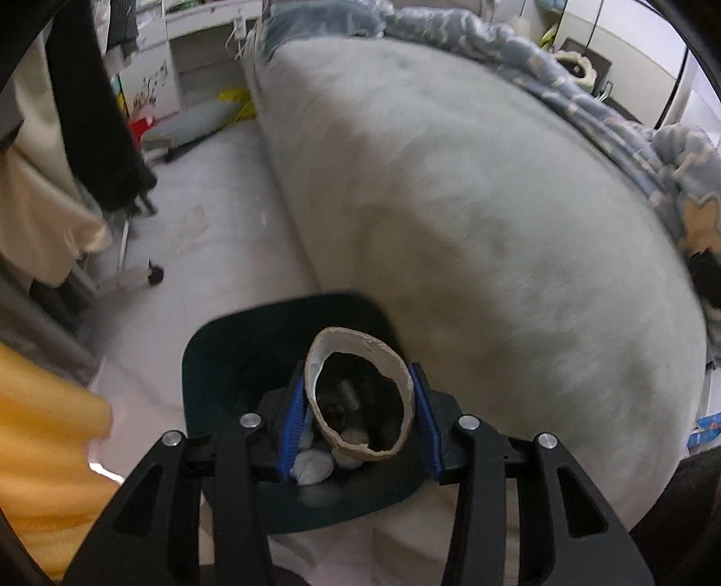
camera to pixel <433, 120> distance pls
[a] 45.0 cm [b] 90.7 cm [c] 22.3 cm
[c] 22.3 cm
camera to pixel <361, 241> distance pls
[a] 4.8 cm [b] 15.0 cm [c] 26.5 cm [d] 8.5 cm
[c] 26.5 cm
camera to pixel <198, 408> distance pls
[a] 23.3 cm [b] 39.5 cm
[a] 23.3 cm
camera to pixel <453, 160> distance pls
[a] 5.7 cm [b] 10.4 cm [c] 34.6 cm [d] 19.0 cm
[d] 19.0 cm
camera to pixel <295, 123> distance pls
[a] 29.5 cm [b] 41.8 cm
[b] 41.8 cm
camera to pixel <343, 165> distance pls
[a] 12.7 cm [b] 18.7 cm [c] 27.6 cm
[c] 27.6 cm
Find out if pixel <486, 246> is farther than 30 cm from the camera
[a] No [b] Yes
[a] No
